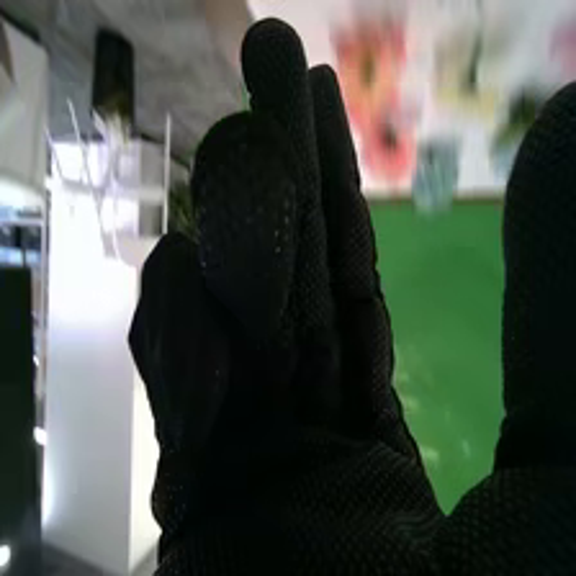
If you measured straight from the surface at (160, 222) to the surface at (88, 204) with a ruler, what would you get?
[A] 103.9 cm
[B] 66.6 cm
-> B
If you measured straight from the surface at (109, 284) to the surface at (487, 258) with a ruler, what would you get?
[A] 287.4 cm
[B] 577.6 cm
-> A
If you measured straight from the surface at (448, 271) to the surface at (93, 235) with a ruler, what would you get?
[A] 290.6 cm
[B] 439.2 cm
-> A
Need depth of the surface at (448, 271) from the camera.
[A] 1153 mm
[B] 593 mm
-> A
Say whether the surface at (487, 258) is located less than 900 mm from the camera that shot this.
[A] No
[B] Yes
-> A
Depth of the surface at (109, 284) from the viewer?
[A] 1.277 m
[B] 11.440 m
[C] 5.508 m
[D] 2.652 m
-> D
